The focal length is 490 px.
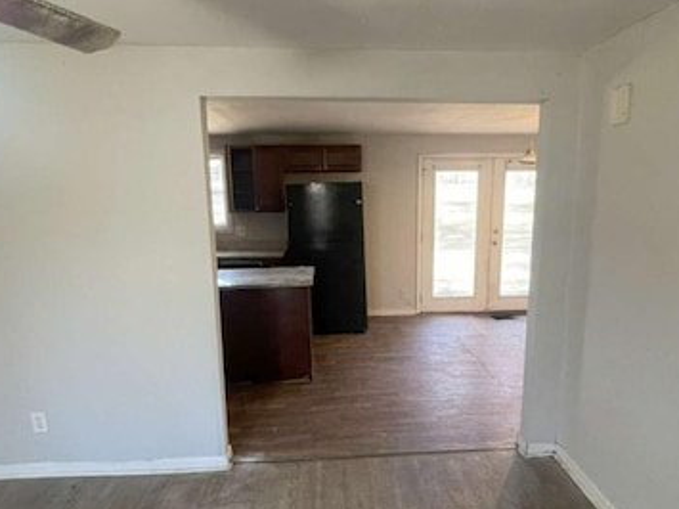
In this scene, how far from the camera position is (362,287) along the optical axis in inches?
212

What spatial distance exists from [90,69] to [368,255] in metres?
3.93

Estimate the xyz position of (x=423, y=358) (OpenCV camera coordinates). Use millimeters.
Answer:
(790, 981, 4406)

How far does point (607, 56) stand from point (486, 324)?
3.73 meters

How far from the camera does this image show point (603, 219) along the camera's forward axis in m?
2.23

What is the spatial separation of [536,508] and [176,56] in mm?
2700

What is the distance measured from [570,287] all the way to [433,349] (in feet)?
7.57

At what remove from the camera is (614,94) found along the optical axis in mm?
2125

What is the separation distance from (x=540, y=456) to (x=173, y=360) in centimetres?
210

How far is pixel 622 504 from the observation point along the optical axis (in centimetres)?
199

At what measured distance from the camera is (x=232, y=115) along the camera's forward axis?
4.54 metres

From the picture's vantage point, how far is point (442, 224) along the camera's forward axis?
235 inches

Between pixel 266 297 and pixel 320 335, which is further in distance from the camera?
pixel 320 335

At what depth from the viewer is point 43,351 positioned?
253 cm

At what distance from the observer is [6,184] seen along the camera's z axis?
2433 mm

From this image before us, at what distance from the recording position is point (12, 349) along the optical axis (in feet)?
8.28

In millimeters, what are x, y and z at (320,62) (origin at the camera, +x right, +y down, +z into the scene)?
(-76, -882, 2421)

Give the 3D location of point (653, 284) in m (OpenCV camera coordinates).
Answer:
(1.24, 0.12, 1.86)

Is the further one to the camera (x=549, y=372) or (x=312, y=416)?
(x=312, y=416)

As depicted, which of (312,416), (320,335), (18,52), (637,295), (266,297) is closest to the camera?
(637,295)

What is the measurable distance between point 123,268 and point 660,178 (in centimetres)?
240

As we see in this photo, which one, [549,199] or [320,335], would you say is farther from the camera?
[320,335]

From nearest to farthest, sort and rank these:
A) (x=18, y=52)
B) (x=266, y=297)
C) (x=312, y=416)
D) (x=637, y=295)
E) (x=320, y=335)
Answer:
(x=637, y=295)
(x=18, y=52)
(x=312, y=416)
(x=266, y=297)
(x=320, y=335)
